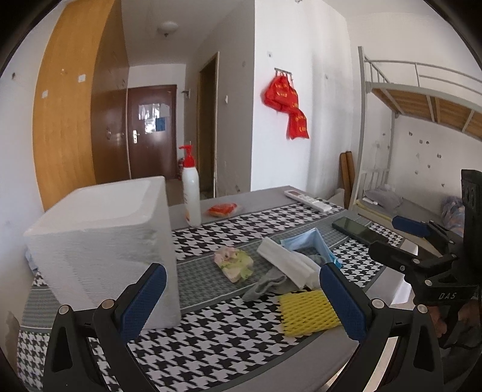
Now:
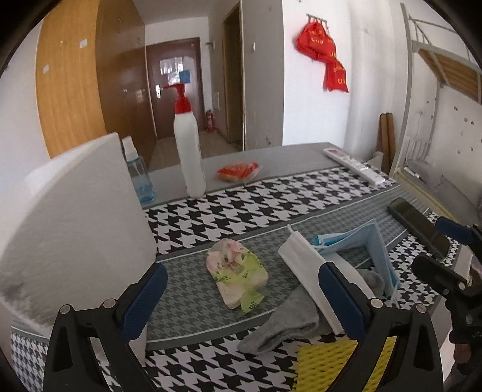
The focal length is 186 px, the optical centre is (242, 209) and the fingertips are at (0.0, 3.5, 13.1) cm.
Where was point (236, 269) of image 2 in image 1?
[233, 261]
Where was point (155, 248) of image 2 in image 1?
[175, 256]
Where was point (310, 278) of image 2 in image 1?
[279, 261]
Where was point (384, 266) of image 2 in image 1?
[326, 254]
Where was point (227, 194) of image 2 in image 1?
[217, 225]
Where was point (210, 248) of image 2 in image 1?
[215, 252]
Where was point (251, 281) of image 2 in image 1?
[244, 263]
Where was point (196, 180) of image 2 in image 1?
[195, 215]
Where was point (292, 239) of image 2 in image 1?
[266, 241]
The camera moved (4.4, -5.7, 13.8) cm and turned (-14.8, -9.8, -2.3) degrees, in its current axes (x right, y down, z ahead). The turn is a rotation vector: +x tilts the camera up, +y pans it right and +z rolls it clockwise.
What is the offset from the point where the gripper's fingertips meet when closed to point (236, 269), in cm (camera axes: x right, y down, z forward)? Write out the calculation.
Match in image 1: (233, 261)
Lens distortion: small
Corrected for the turn = (233, 261) rotated by (14.8, 9.8, 2.3) degrees = (264, 212)
Disparity in y = 212 − 269 = -57 px
Pixels from centre = 212 − 209 = 3 px
Depth = (focal length × move down − pixels from centre × move ahead) ÷ disparity = (186 × (-5.7) − 3 × 13.8) ÷ (-57) = (-1060.2 − 41.4) ÷ (-57) = -1101.6 ÷ (-57) = 19.3 cm
Right of the camera ≈ -0.6 cm
Down from the camera ≈ 6.5 cm
From the fingertips = (right, down, depth) − fingertips = (-0.6, 6.5, 19.3) − (0.0, 3.5, 13.1) = (-0.6, 3.0, 6.2) cm
Between the fingers? no
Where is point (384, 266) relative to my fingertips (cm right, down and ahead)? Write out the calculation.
Match in image 1: (326, 254)
Lens distortion: too large to triangulate
Depth by eye ≈ 16.6 cm
Right of the camera ≈ 16.9 cm
Down from the camera ≈ 6.8 cm
From the fingertips = (right, down, depth) − fingertips = (16.9, 6.8, 16.6) − (0.0, 3.5, 13.1) = (16.9, 3.3, 3.5) cm
Between the fingers? no
